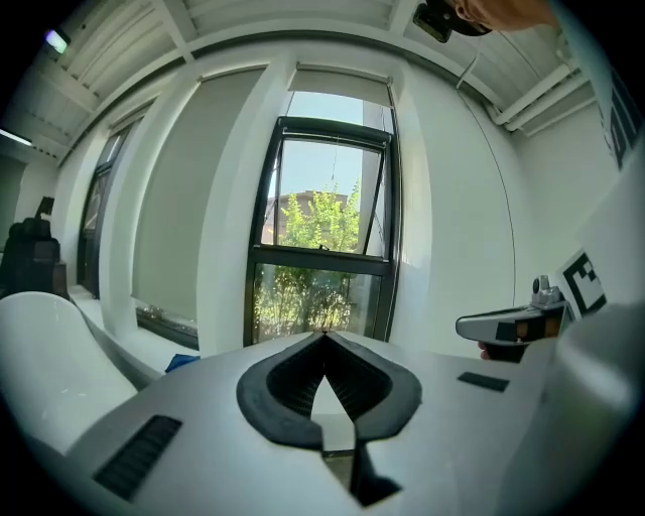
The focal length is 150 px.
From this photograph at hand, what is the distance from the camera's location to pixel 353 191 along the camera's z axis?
92.2 centimetres

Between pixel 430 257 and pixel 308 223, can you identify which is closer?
pixel 430 257

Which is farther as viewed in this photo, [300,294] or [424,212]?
[300,294]

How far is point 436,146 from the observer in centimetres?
54.2

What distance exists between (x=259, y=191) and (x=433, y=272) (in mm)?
885

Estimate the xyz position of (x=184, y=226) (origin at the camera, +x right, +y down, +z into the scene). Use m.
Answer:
(-0.725, -0.165, 0.627)

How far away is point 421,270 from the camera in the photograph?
0.58 m

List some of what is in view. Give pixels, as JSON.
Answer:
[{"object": "pale band", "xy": [337, 82]}]

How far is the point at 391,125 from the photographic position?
789 millimetres

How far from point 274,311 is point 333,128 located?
1.18m

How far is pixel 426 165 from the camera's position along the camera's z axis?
0.55 meters

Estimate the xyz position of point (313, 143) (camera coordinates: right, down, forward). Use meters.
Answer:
(-0.069, -0.776, 0.896)

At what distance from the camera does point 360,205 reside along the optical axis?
3.045 ft

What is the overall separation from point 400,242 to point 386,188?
12.77 inches

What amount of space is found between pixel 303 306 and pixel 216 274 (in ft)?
1.76

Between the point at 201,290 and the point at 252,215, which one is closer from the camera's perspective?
the point at 201,290

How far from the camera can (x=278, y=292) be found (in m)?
0.86

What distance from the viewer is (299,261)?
2.506ft
